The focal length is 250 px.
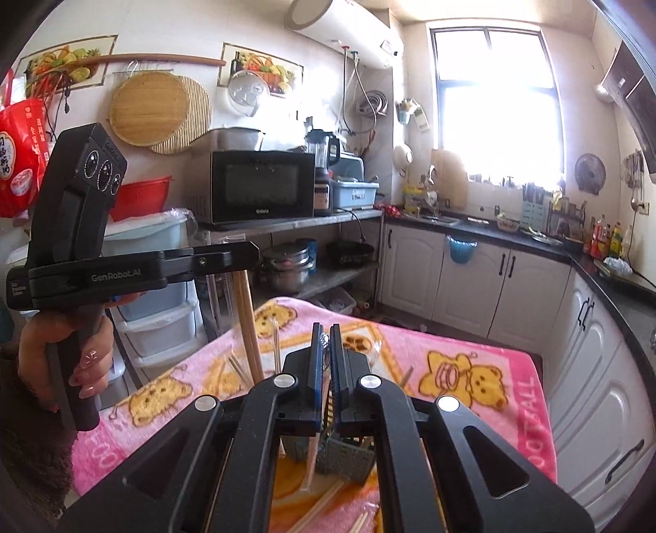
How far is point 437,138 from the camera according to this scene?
175.0 cm

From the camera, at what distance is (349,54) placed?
1.28 metres

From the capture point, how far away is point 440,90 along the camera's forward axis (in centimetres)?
161.6

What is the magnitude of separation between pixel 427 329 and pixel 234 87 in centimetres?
186.0

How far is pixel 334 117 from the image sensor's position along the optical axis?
1.56 metres

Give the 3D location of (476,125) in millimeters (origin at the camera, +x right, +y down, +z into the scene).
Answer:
(1235, -1183, 1528)

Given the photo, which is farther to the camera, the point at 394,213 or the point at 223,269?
the point at 394,213

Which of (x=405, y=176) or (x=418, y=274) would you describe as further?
(x=405, y=176)

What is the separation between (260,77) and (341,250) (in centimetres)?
118.3

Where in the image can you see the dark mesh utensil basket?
(342, 455)

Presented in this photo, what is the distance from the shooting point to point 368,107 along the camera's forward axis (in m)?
1.57

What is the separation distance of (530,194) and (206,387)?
2113 mm

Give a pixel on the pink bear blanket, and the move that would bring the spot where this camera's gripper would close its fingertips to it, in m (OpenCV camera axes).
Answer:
[472,369], offset (0.339, 0.194, 0.350)

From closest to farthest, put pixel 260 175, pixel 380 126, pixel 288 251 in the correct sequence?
pixel 260 175 < pixel 288 251 < pixel 380 126

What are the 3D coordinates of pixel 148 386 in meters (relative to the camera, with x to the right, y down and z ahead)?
(-0.379, 0.250, 0.396)

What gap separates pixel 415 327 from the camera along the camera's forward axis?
1619 millimetres

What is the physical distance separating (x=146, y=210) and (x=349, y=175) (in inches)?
51.54

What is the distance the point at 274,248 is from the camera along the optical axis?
1.24 metres

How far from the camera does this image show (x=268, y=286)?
1211 millimetres
